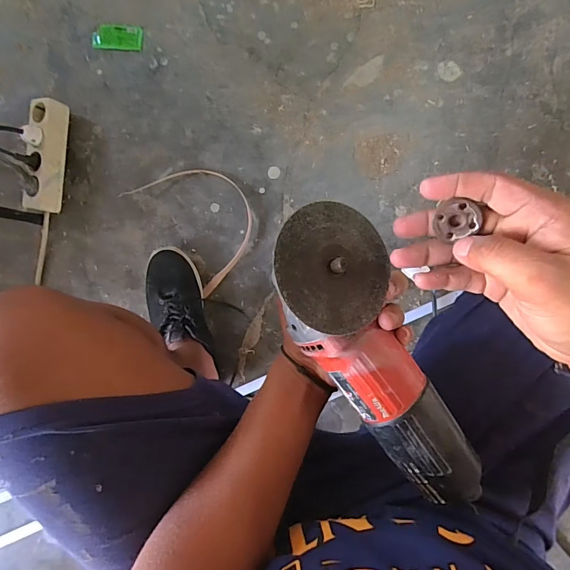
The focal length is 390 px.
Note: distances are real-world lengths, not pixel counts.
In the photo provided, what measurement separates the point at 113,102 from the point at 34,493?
677 mm

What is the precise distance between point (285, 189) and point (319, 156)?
0.277 ft

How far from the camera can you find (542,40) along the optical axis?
652mm

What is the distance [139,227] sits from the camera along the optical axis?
71.6cm

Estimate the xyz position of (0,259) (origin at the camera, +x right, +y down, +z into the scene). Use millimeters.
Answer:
(-546, -48, 741)

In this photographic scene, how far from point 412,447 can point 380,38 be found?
26.66 inches

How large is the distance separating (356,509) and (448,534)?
80 mm

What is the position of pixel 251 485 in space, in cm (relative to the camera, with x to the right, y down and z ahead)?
(-2.6, 15.2, 29.3)

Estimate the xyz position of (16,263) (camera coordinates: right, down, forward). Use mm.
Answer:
(-518, -41, 744)

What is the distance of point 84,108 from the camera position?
715 millimetres

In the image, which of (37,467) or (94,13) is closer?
(37,467)

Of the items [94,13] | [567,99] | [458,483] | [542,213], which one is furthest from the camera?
[94,13]

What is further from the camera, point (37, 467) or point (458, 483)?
point (458, 483)

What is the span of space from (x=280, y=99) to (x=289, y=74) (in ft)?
0.154

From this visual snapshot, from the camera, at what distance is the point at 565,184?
652mm

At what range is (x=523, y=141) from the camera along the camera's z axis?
655mm

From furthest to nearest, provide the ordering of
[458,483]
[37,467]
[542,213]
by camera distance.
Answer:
[458,483], [37,467], [542,213]

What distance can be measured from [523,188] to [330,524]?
0.921ft

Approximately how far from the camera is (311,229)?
10.23 inches

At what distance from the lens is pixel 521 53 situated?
0.654 metres

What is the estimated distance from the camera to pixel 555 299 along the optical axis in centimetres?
19.5

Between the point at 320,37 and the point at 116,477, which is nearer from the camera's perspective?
the point at 116,477

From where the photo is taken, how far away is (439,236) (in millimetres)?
252
